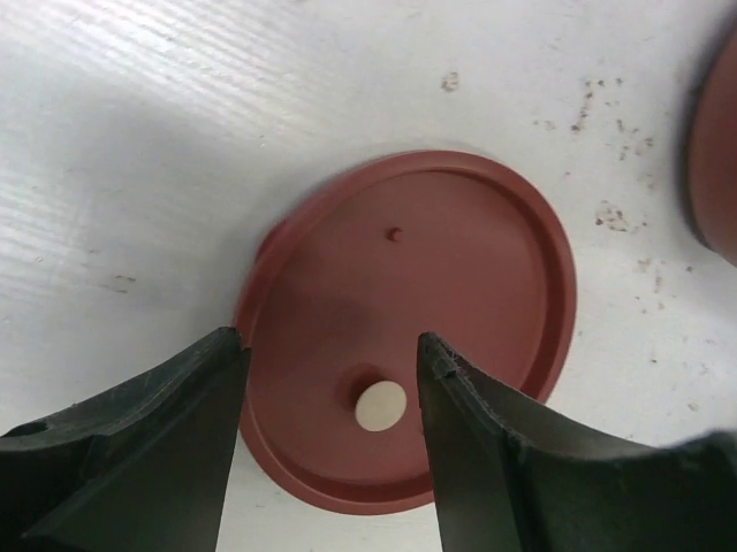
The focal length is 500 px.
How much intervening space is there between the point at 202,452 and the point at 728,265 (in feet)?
0.913

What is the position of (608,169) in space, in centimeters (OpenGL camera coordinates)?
(10.0, 4.5, -21.3)

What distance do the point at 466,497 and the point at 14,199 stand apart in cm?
13.7

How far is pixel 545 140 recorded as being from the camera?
0.196 metres

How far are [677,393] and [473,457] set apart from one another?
0.853 feet

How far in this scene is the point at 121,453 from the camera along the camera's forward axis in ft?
0.221

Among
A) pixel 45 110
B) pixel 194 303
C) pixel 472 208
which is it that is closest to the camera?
pixel 45 110

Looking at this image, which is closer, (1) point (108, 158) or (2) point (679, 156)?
(1) point (108, 158)

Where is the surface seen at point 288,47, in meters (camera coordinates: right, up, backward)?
(-0.024, 0.069, -0.149)

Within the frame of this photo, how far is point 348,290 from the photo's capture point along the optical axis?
0.580 ft

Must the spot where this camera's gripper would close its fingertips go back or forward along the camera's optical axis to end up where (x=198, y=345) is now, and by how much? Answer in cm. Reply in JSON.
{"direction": "back", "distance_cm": 2.6}

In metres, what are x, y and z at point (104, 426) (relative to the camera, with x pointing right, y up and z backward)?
(-0.040, -0.023, -0.073)

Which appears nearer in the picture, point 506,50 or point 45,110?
point 45,110

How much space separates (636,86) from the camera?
0.206 m

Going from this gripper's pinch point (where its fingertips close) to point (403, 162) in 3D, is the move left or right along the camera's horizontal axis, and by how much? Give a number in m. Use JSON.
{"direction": "right", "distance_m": 0.023}

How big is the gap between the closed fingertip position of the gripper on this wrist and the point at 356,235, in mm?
40

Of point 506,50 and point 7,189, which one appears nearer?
point 7,189

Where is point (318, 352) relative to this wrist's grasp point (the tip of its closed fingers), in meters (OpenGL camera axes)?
(-0.006, -0.009, -0.031)

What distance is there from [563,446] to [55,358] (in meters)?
0.148

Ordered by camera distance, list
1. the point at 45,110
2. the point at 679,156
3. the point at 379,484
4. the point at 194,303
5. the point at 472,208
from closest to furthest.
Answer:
the point at 45,110
the point at 194,303
the point at 472,208
the point at 379,484
the point at 679,156

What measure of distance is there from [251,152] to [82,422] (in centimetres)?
10.0

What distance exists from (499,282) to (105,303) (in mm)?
145

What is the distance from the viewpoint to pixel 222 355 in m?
0.120

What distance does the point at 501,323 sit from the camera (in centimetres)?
21.2

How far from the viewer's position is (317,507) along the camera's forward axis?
190 millimetres

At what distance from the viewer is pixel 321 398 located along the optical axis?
185mm

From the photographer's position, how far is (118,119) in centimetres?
13.7
